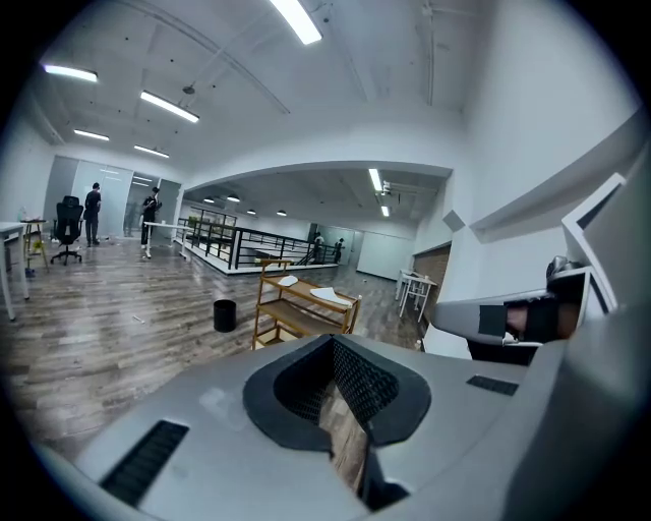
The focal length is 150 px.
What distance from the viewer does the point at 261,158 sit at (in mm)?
2487

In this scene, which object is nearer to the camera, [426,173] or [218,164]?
[426,173]

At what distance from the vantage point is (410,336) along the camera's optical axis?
192.4 cm

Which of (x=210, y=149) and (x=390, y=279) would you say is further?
(x=390, y=279)

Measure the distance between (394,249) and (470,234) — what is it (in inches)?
189.26

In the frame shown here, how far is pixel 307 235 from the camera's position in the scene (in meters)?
5.76

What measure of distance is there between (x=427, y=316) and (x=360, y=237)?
4256mm

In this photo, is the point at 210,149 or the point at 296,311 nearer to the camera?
the point at 296,311

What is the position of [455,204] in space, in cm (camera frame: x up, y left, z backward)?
(56.4, -124.8, -124.2)

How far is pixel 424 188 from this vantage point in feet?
10.07

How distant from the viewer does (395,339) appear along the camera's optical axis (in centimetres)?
179.4

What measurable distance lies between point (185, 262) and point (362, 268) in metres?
5.80

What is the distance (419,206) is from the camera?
457.7 centimetres

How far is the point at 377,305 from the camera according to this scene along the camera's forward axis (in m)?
3.06

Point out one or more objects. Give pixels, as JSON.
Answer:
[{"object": "cart", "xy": [305, 305]}]

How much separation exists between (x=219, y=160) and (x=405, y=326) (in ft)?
19.00

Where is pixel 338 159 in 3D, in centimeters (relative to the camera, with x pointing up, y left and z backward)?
(136.1, -11.2, -185.7)

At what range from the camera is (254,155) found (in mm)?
2594
